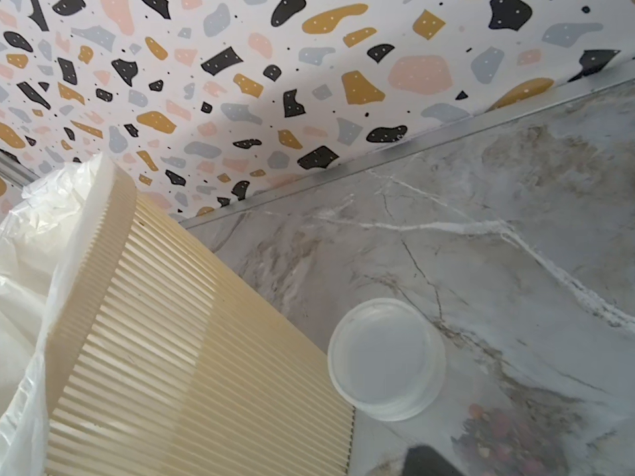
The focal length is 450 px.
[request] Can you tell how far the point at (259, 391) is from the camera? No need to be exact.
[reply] Around 0.33 metres
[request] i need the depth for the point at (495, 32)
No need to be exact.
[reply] Around 0.49 metres
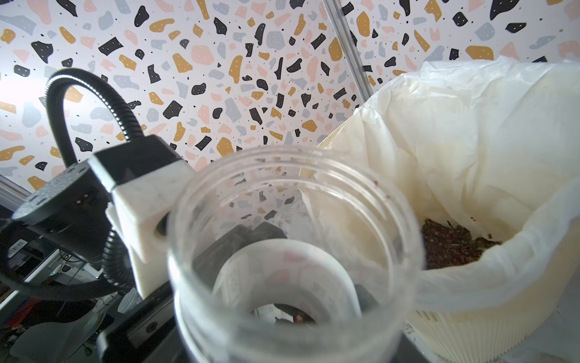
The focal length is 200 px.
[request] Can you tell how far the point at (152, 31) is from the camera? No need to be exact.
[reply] Around 0.55 metres
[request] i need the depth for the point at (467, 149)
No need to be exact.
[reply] Around 0.28 metres
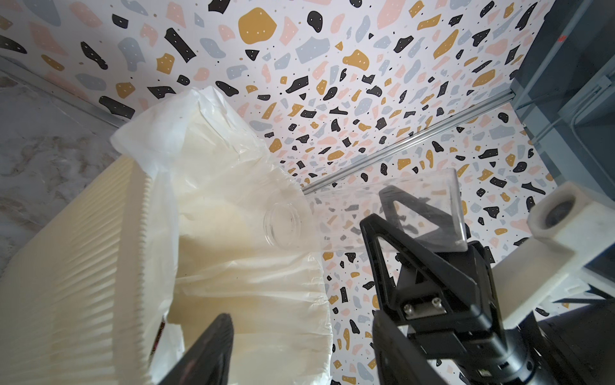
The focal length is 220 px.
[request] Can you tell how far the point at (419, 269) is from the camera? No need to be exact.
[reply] Around 0.14 metres
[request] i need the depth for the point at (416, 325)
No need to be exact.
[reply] Around 0.15 metres
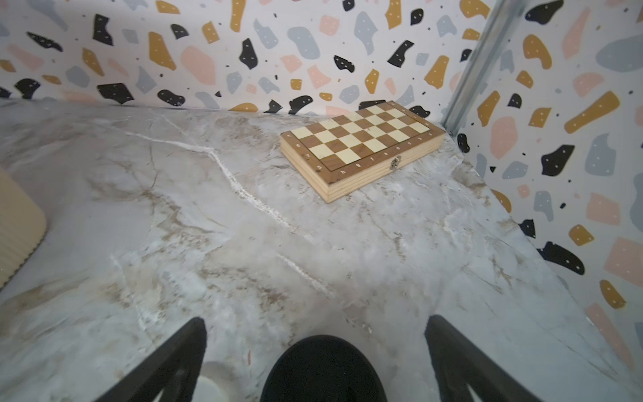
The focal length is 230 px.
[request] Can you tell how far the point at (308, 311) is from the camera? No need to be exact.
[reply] Around 0.20 metres
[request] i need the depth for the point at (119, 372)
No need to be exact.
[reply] Around 0.16 metres
